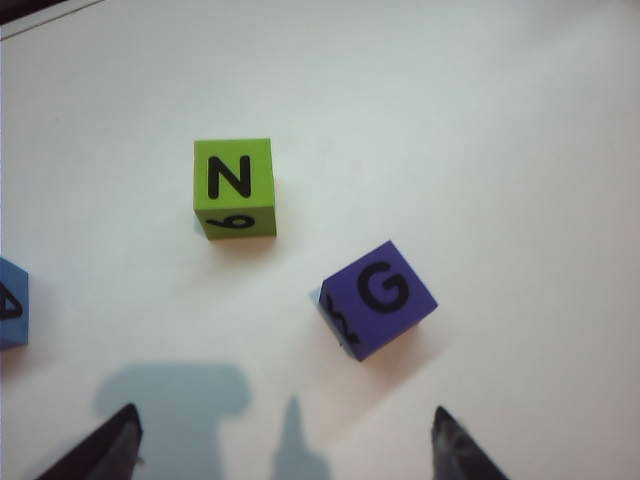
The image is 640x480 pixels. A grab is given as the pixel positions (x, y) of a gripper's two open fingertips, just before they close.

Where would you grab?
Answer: [[186, 197], [291, 193]]

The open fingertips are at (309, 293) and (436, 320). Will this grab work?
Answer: Yes

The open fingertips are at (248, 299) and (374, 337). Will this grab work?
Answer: No

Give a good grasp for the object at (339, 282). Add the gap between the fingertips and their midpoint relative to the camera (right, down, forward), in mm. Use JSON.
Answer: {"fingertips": [[319, 343], [423, 272]], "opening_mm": 84, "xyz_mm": [29, 42, 294]}

